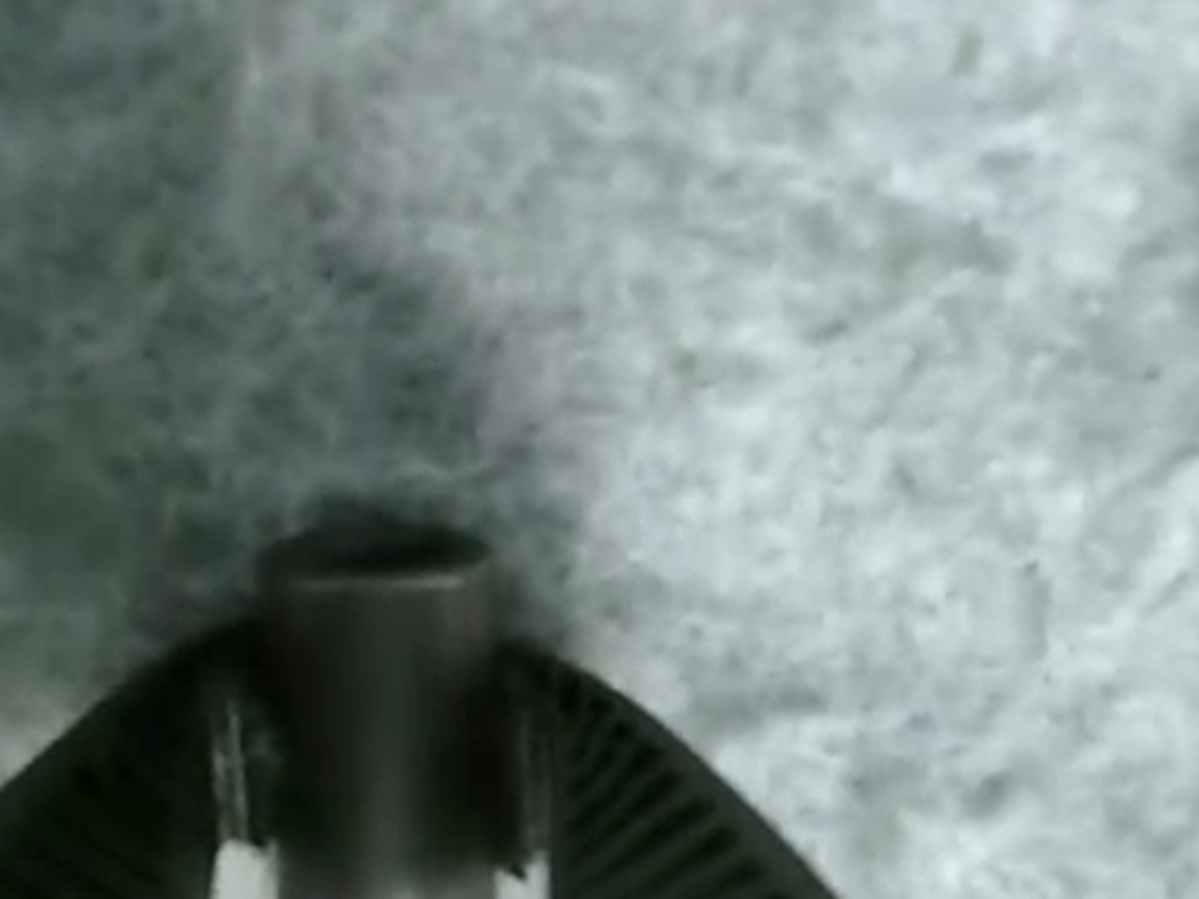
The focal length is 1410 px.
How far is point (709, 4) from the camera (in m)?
0.11
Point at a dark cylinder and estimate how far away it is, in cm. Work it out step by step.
Pixel: (380, 615)
Endpoints: (287, 778), (499, 762)
Size in pixels = √((499 − 287)² + (778 − 762)²) = 213 px
Real size ≈ 1.6 cm
Distance from the camera = focal length × real size / size in pixels = 1410 × 1.6 / 213 = 10.6 cm
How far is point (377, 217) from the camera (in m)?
0.11
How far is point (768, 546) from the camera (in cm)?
11.7
